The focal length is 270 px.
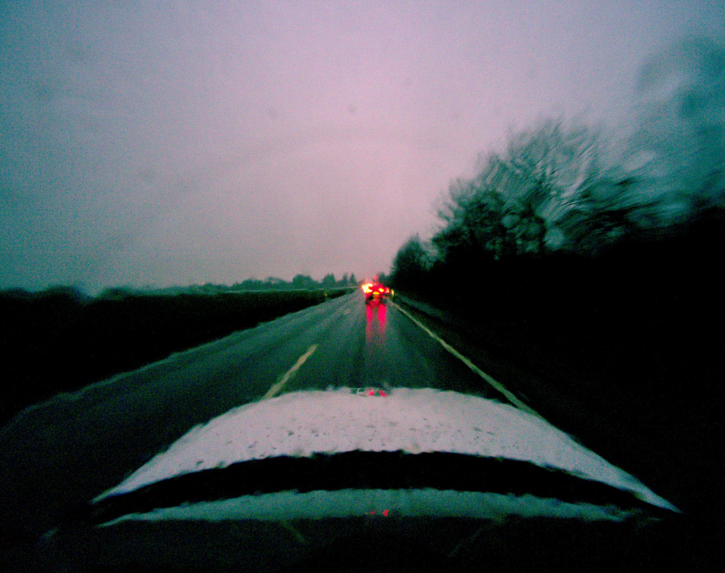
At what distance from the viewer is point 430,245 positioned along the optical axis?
64.3 ft

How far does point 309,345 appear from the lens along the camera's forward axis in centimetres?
691

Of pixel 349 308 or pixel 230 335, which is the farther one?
pixel 349 308

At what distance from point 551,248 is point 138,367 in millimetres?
17230

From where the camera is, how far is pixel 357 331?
9268mm

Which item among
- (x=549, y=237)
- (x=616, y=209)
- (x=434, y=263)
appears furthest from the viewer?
(x=434, y=263)

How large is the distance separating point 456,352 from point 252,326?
28.4 ft

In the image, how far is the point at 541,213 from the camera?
1778 centimetres

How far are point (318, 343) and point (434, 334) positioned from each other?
353cm

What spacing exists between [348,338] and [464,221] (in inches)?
569

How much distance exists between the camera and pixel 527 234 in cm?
1591

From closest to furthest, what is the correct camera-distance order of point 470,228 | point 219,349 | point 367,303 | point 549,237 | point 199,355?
point 199,355, point 219,349, point 549,237, point 470,228, point 367,303

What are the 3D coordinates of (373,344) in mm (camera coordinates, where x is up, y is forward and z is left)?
(-1502, 7162, -279)

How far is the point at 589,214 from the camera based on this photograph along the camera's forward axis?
12198 millimetres

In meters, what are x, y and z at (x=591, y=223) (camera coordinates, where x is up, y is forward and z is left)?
(2.92, 12.56, -10.72)

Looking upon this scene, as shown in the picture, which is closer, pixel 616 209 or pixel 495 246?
pixel 616 209

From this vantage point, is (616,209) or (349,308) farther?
(349,308)

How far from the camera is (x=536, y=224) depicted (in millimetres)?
18154

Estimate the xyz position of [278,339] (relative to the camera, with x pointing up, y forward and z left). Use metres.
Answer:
(-1.56, 8.27, 2.51)

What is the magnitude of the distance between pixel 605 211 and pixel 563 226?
174cm

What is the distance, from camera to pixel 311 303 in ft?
89.1

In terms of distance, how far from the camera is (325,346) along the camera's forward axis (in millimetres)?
6855

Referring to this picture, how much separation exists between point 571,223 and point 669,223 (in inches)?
140
